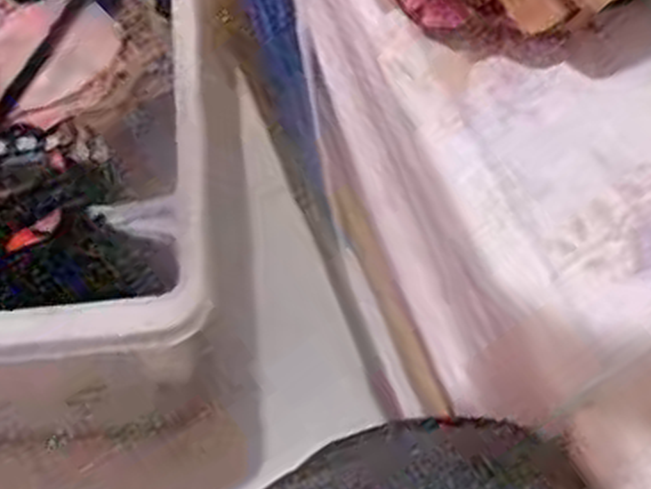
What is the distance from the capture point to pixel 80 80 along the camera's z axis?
873mm

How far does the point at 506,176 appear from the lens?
620 millimetres

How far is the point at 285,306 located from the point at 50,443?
347 millimetres

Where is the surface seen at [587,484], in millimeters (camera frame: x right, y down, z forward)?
(137, 126, 544)

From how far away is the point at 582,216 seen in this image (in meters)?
0.616

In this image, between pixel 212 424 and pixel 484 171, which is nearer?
pixel 484 171

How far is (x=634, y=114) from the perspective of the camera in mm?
653

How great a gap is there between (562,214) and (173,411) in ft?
1.570

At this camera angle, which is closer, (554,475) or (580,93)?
(554,475)

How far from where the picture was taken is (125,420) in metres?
0.950

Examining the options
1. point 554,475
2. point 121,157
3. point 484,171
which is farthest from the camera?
point 121,157

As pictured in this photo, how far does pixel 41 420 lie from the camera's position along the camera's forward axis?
36.63 inches

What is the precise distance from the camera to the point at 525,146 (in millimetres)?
634

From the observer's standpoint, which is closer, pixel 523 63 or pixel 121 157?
pixel 523 63

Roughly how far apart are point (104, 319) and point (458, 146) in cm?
25.3

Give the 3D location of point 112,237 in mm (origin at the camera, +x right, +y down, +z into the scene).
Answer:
(-183, -6, 866)

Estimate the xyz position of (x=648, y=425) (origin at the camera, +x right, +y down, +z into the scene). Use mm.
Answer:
(173, 97, 558)

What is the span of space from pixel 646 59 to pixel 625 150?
77mm

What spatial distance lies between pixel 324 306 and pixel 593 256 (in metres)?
0.606

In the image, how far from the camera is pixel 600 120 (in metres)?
0.650

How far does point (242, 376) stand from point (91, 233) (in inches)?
8.12

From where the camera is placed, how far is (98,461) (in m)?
0.959

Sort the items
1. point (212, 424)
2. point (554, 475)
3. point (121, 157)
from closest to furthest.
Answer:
point (554, 475), point (121, 157), point (212, 424)
